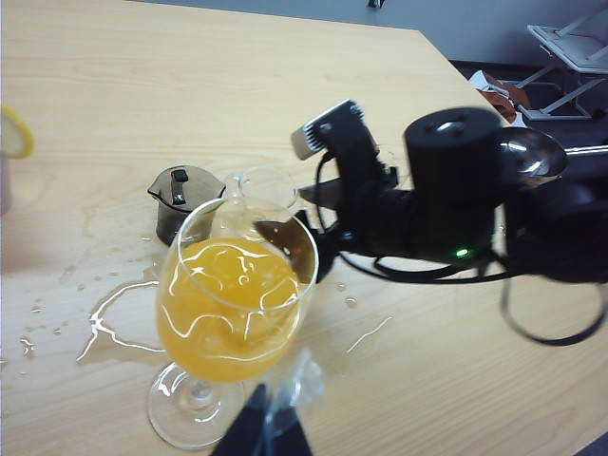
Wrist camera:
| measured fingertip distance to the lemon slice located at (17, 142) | 32.6 cm. |
